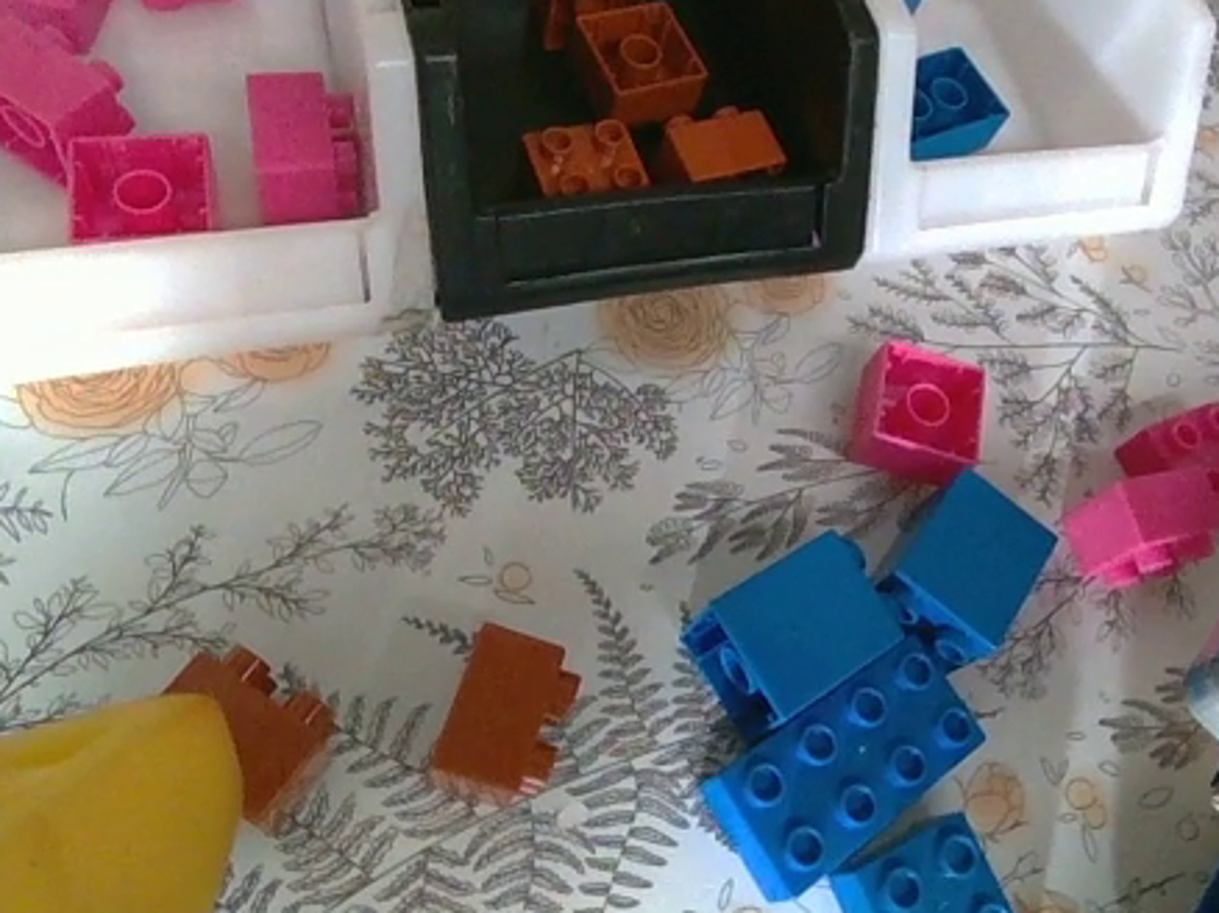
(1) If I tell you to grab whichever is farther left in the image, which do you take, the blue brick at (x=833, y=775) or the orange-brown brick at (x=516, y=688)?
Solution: The orange-brown brick.
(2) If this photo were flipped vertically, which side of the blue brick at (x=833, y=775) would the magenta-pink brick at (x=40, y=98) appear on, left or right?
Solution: Left.
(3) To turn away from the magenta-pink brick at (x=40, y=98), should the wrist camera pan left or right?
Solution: Right.
